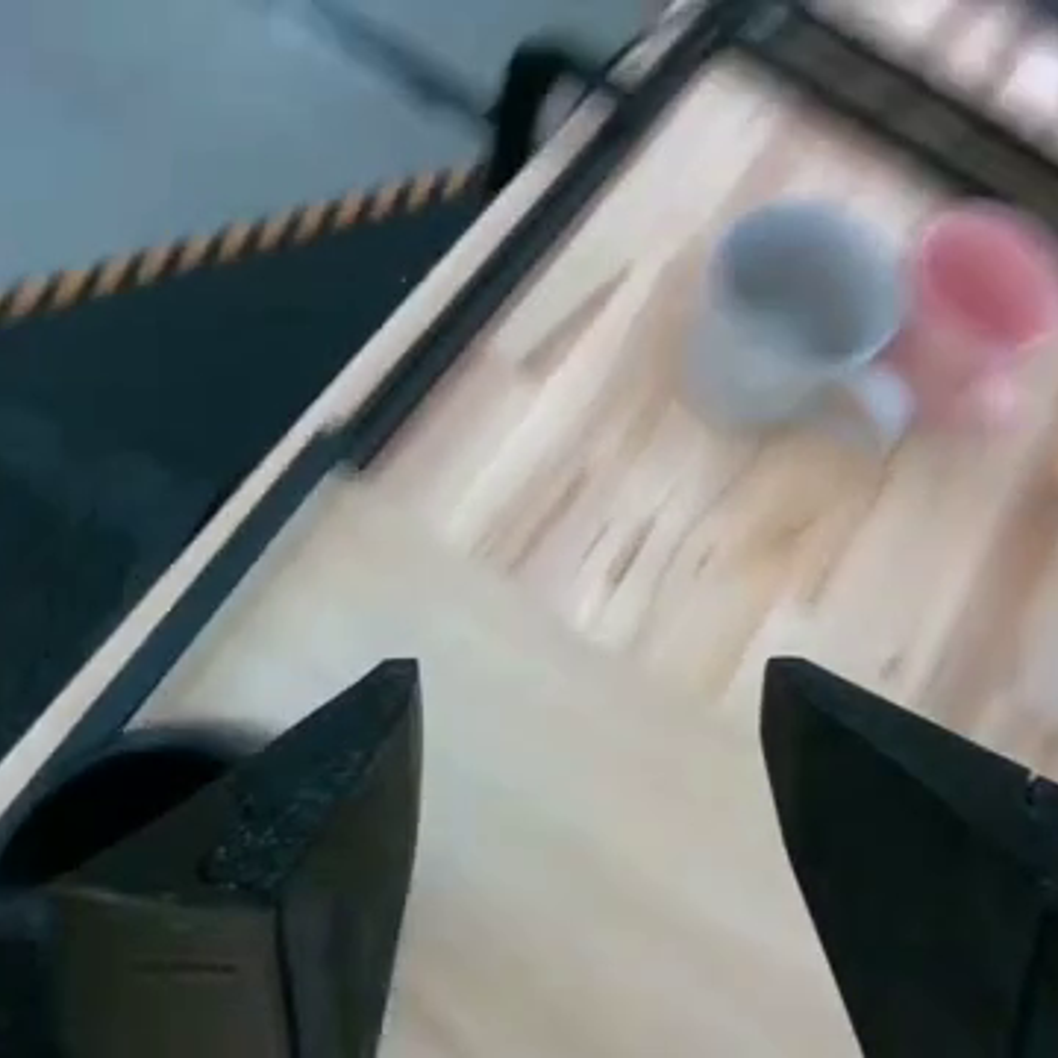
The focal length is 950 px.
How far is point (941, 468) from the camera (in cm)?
61.2
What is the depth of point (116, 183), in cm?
160.9
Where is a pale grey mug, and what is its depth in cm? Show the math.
Location: (803, 307)
Edge pixels: (795, 421), (816, 202)
Apparent size = √((816 - 795)² + (421 - 202)²) = 220 px
Physical size ≈ 12.9 cm
Distance = focal length × physical size / apparent size = 950 × 12.9 / 220 = 55.7 cm
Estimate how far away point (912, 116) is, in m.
0.688
